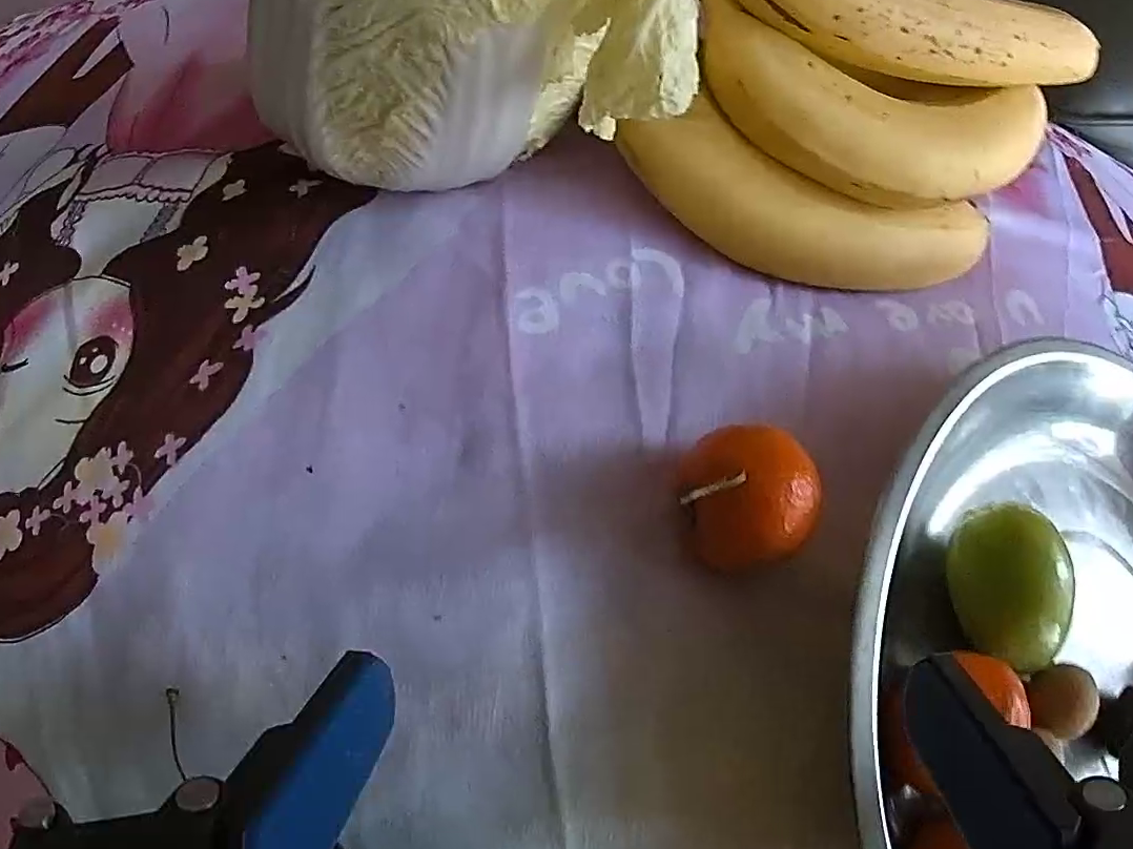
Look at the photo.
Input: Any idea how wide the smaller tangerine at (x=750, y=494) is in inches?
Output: Approx. 1.3 in.
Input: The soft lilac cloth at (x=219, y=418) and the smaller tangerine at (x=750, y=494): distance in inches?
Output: Approx. 5.7 in.
